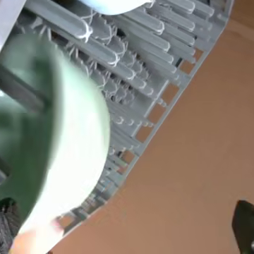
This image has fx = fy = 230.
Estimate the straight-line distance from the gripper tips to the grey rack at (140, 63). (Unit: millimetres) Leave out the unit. 326
